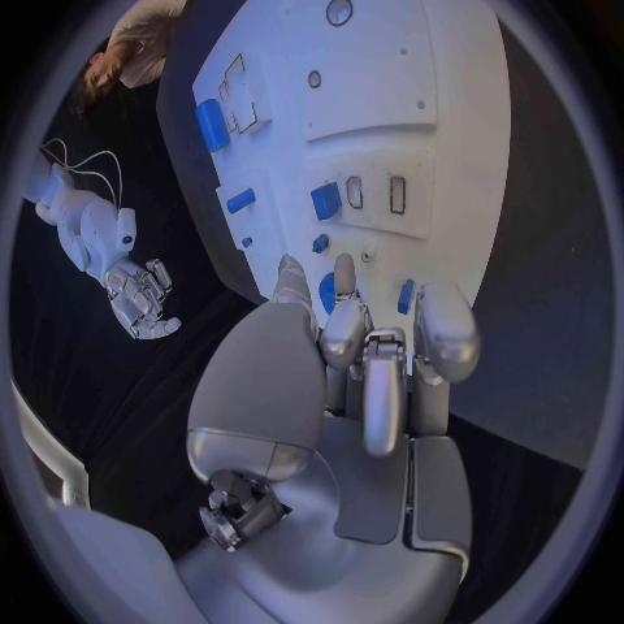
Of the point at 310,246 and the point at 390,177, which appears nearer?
the point at 390,177

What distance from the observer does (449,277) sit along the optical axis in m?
0.127

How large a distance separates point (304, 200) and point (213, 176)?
0.197 meters

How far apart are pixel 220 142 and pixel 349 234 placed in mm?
180

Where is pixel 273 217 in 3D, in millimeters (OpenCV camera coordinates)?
(-51, -92, 200)

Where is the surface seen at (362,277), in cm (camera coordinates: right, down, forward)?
(5.0, -3.1, 18.6)

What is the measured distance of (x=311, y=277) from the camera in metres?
0.233

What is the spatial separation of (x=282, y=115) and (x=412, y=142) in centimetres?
11.6

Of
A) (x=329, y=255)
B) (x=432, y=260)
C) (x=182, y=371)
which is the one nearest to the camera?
(x=432, y=260)

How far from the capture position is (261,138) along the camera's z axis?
0.149 metres

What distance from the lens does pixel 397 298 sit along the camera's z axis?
17.3 centimetres

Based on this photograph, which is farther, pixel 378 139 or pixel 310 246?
pixel 310 246

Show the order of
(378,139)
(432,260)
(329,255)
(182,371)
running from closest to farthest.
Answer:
(378,139), (432,260), (329,255), (182,371)

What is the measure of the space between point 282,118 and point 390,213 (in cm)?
12.2

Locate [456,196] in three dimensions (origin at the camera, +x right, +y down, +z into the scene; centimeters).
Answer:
(10.0, -6.6, 9.1)

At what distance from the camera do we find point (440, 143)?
7.9cm

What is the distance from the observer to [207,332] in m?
0.935

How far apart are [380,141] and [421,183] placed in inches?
1.53

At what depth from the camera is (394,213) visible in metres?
0.124

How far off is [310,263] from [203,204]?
0.270 meters

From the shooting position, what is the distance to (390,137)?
95 mm

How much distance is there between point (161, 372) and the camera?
79.9cm

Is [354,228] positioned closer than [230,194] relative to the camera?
Yes
